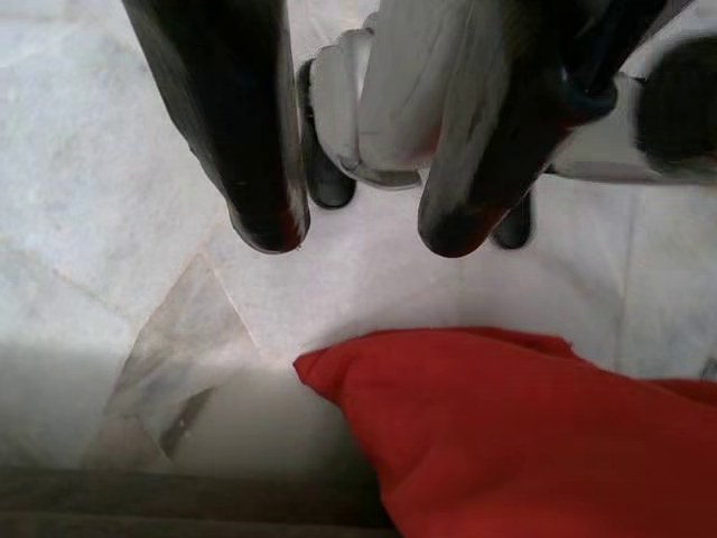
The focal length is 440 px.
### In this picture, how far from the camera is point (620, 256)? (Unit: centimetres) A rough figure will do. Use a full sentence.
The estimated depth of point (620, 256) from the camera is 69 cm.

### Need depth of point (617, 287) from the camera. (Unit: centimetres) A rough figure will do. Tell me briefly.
The scene depth at point (617, 287) is 69 cm.

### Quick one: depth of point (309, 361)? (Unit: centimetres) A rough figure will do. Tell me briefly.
Measured from the camera, point (309, 361) is 60 cm away.

